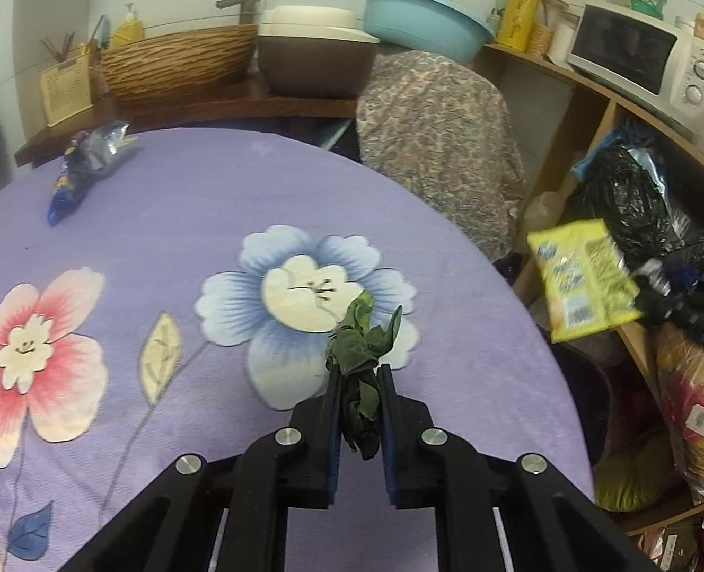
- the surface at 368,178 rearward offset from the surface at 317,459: 25 cm.
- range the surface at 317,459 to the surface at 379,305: 14 cm.
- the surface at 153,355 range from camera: 16 cm.
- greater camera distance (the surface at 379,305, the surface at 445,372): The surface at 379,305.
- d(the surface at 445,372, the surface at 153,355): 17 cm.
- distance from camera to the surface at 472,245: 27 cm.
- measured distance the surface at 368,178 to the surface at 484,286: 16 cm.
